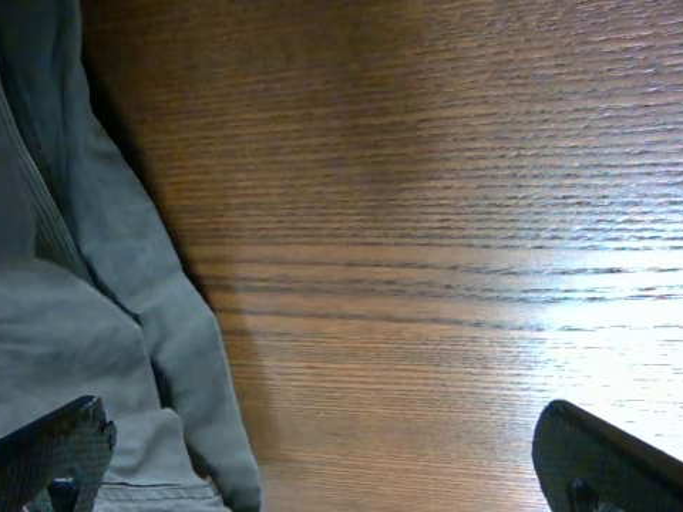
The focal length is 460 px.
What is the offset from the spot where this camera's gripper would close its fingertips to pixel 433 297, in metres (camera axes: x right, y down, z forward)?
(0.034, -0.021, 0.055)

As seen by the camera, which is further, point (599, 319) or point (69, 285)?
point (69, 285)

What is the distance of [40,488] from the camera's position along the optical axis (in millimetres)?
71

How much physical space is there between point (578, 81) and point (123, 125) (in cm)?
12.8

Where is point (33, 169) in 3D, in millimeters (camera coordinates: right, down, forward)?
(-102, -28, 147)

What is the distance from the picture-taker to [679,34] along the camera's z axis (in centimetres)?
10.8

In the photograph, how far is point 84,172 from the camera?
14.5cm

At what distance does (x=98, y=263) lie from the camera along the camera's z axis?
6.40 inches

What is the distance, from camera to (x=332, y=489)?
203 mm

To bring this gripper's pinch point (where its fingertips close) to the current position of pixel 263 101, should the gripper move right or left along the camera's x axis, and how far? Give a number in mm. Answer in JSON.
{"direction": "left", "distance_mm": 18}

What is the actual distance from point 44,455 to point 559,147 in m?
0.13

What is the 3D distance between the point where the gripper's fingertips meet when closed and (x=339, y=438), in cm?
10.0

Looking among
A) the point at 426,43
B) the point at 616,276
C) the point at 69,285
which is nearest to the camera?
the point at 426,43

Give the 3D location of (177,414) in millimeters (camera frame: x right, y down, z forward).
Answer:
(-69, 67, 191)

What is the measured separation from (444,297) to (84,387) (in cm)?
15.0

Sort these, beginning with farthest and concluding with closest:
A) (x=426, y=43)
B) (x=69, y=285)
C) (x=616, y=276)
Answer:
(x=69, y=285) → (x=616, y=276) → (x=426, y=43)

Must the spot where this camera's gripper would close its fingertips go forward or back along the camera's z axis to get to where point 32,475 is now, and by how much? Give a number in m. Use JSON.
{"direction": "back", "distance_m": 0.026}

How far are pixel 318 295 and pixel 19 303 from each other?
0.12 m

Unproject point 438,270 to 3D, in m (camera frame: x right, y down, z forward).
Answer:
(0.030, 0.005, 0.145)

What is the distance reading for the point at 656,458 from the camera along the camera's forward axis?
69 mm

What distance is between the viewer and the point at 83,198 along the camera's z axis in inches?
5.90

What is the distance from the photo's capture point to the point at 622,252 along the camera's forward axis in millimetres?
133

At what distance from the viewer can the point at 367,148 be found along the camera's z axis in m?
0.13

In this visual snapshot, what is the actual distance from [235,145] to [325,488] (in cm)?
15.3

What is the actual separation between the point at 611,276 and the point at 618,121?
0.148ft

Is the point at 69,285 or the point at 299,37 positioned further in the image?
the point at 69,285
